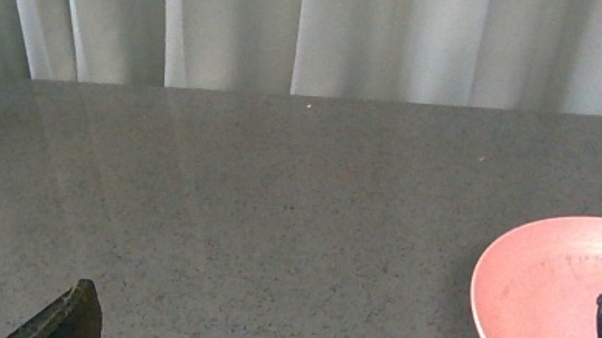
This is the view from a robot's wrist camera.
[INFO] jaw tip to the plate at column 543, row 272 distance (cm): 40.7
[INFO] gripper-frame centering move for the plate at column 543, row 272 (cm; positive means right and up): (18.4, -22.3)
